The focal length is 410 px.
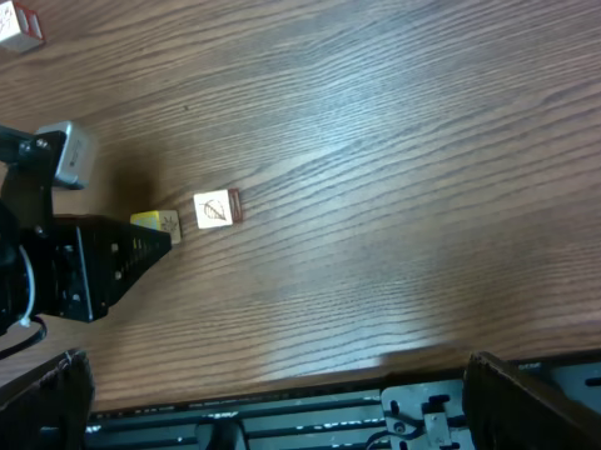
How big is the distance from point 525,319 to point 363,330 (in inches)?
5.05

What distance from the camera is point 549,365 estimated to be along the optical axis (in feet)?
1.067

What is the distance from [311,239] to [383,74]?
149 mm

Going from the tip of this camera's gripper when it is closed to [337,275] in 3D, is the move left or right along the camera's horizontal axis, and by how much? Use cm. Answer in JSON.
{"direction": "right", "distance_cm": 3.7}

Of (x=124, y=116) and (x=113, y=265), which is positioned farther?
(x=124, y=116)

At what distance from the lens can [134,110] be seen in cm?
37.1

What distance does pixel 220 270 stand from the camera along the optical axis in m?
0.373

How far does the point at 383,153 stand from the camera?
0.339 meters

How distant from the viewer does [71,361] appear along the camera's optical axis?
0.274 feet

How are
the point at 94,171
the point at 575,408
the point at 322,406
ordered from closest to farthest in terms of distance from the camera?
1. the point at 575,408
2. the point at 322,406
3. the point at 94,171

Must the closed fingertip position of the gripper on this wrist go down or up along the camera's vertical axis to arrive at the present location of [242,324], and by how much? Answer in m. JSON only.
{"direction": "down", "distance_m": 0.058}

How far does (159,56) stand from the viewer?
14.23 inches

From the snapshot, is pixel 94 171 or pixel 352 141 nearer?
pixel 352 141

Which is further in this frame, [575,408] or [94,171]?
[94,171]

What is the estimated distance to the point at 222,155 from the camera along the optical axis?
36.1 cm

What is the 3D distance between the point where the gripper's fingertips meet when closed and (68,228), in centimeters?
20.9

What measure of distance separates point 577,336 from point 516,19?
25.0 cm

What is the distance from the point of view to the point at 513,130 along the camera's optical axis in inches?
12.64

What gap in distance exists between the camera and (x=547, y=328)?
33.4 cm

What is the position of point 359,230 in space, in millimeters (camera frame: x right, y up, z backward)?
(50, -5, -349)

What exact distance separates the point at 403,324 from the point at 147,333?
0.801 feet

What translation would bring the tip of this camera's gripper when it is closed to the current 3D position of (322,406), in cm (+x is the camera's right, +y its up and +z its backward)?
(2.5, -12.4, -26.1)

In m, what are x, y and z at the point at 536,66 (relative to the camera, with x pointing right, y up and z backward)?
(0.177, 0.119, -0.314)

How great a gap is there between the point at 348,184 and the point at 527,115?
14.4cm

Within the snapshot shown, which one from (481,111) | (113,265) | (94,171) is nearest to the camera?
(113,265)

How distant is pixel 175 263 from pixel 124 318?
82 millimetres

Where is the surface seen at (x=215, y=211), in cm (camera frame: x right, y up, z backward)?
(-7.1, 1.1, -33.6)
